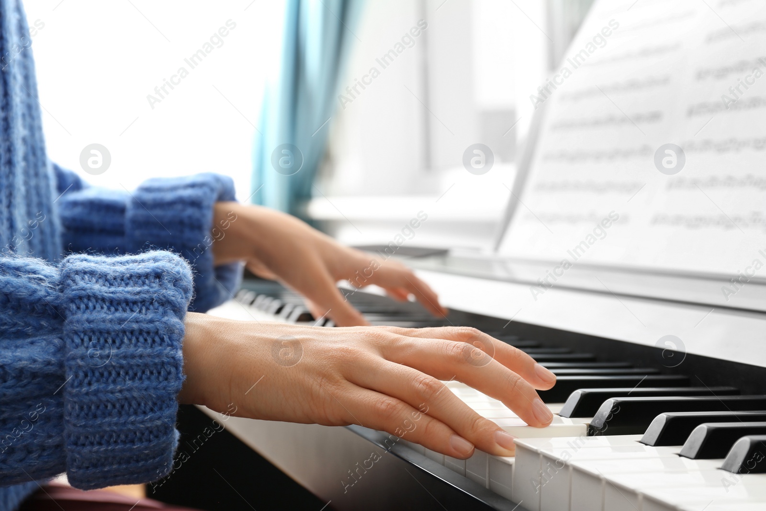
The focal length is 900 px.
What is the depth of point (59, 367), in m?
0.404
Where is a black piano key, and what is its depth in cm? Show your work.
Pixel: (600, 395)
Endpoints: (565, 403), (737, 389)
Size in pixels = sqrt((737 - 565)^2 + (403 - 389)^2) = 173 px
Physical size ≈ 8.3 cm
Depth = focal length * physical size / size in pixels = 900 * 8.3 / 173 = 43.2 cm
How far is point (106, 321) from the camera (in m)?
0.404
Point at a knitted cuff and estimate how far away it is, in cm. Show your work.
Pixel: (122, 365)
Endpoints: (116, 482), (129, 256)
Size in pixels = sqrt((129 - 116)^2 + (482 - 256)^2) = 226 px
Physical size ≈ 10.1 cm
Depth = focal length * physical size / size in pixels = 900 * 10.1 / 226 = 40.2 cm
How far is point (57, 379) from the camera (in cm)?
40.6
